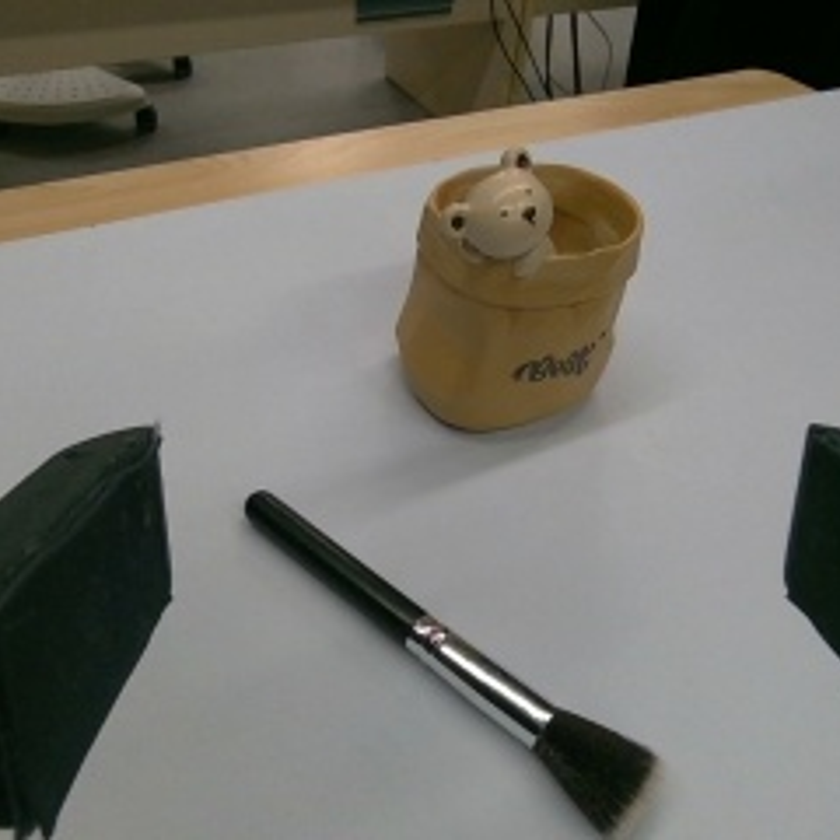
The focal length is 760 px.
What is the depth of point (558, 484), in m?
0.278
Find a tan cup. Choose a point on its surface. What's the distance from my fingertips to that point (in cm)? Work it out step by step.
Where the fingertips would meet: pixel (464, 470), depth ~ 11.4 cm
Tan cup: pixel (516, 306), depth ~ 25.3 cm
Ahead = object depth - fingertip depth = 25.3 - 11.4 = 13.9 cm
Right of the fingertips ~ 2.9 cm
Down from the fingertips ~ -4.5 cm
Total distance = sqrt(ahead**2 + right**2 + down**2) = sqrt(13.9**2 + 2.9**2 + (-4.5)**2) = 14.9 cm
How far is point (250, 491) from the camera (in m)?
0.269
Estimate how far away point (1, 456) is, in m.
0.274
